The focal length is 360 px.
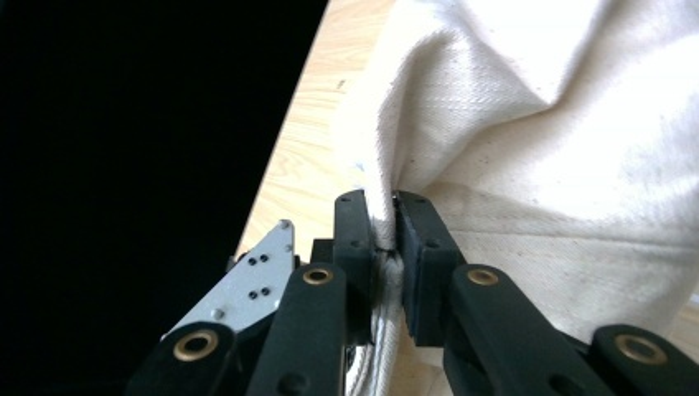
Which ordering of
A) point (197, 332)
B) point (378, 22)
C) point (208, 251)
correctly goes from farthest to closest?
point (208, 251) → point (378, 22) → point (197, 332)

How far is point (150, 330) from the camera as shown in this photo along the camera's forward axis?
115.6 cm

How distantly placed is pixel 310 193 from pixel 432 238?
1.329ft

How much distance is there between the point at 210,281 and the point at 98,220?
15.54 inches

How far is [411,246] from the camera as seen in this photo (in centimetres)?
8.3

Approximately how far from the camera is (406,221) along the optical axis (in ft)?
0.294

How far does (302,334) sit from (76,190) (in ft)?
3.520

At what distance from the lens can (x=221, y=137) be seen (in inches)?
41.08

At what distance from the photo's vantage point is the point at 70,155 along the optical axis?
856 mm

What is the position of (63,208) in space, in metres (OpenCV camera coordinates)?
(-0.712, 0.028, 0.887)

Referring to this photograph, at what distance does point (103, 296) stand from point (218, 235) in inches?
14.01

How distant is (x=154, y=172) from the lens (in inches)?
38.51

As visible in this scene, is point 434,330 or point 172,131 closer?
point 434,330

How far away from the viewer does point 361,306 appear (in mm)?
82

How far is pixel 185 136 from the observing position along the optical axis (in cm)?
98.7

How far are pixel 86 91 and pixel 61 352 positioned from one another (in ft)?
2.468

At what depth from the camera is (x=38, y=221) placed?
867mm

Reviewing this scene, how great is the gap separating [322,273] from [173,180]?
3.493ft

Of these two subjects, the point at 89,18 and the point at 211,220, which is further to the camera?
the point at 211,220

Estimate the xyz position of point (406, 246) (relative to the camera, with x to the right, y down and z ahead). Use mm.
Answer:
(14, 12, 87)

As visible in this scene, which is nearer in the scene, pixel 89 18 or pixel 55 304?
pixel 89 18

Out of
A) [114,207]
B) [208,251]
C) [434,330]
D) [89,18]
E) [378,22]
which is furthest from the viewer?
[208,251]

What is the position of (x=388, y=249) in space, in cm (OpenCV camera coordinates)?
(1.0, 1.4, 9.4)
